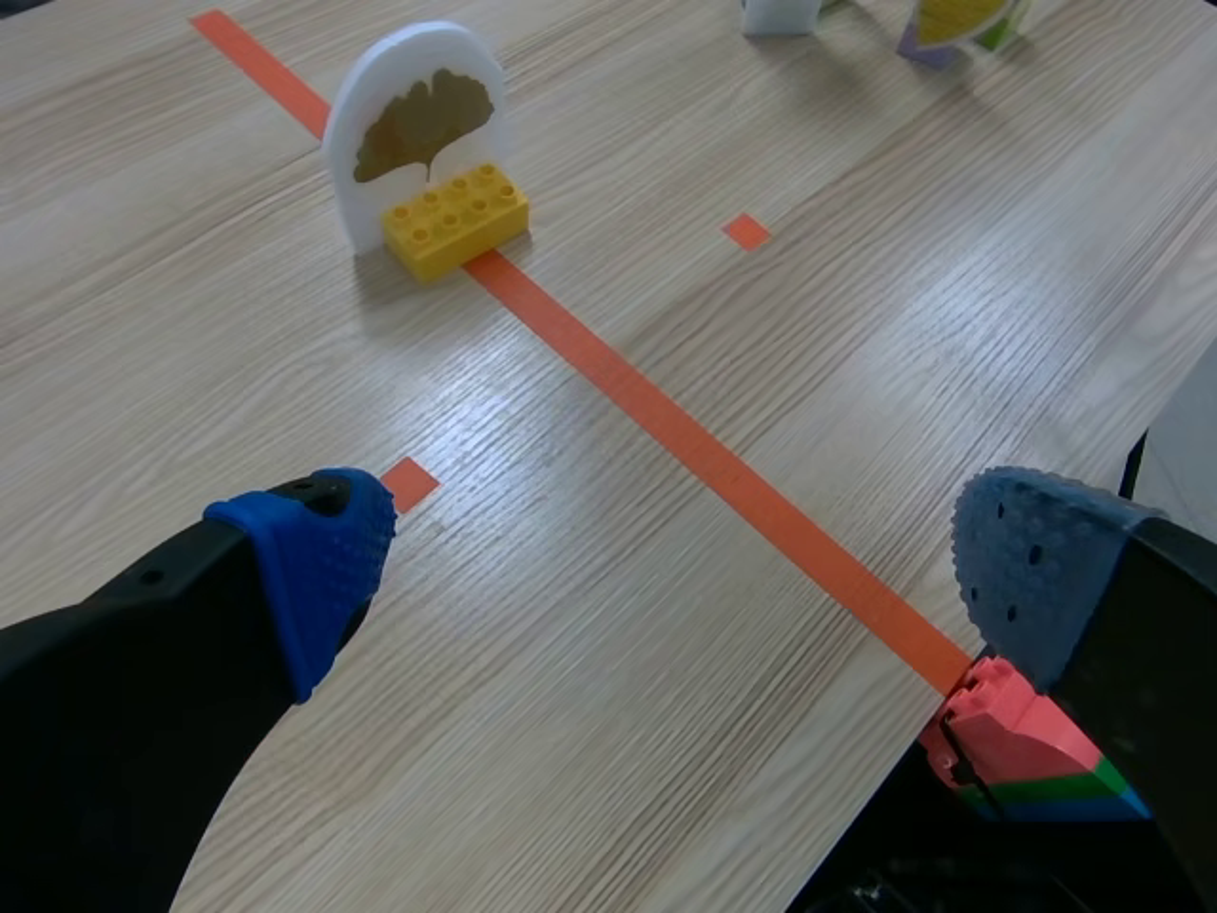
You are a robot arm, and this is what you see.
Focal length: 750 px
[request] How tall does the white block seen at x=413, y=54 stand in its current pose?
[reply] 9.9 cm
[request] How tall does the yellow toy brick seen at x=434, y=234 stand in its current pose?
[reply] 2.3 cm
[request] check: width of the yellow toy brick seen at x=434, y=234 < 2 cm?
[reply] nope
